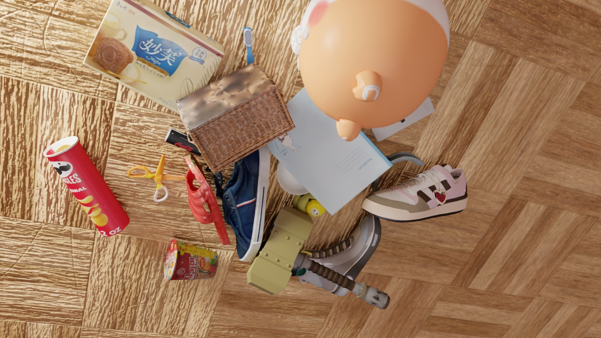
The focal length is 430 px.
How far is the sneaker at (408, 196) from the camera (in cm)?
101.1
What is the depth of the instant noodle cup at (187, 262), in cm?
104.7
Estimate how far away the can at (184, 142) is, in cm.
91.1
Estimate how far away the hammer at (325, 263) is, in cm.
100.2
